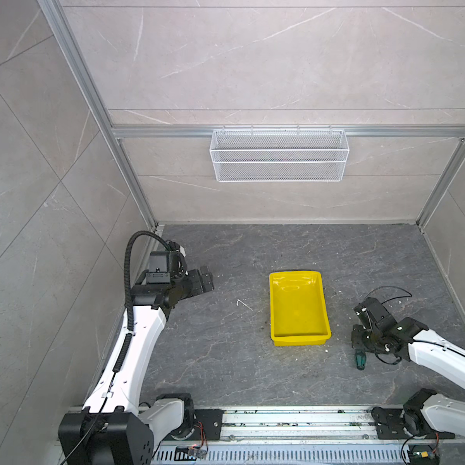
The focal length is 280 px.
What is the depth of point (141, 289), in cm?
54.5
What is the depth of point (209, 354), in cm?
86.9
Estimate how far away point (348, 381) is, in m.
0.825
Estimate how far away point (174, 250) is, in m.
0.624
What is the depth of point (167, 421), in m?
0.570
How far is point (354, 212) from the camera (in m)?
1.232
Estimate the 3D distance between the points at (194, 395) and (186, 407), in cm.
14.1
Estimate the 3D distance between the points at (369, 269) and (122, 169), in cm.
98.6
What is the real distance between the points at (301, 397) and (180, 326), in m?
0.437
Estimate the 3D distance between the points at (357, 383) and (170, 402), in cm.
51.0
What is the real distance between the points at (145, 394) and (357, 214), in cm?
103.0
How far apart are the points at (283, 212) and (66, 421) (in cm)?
99.0
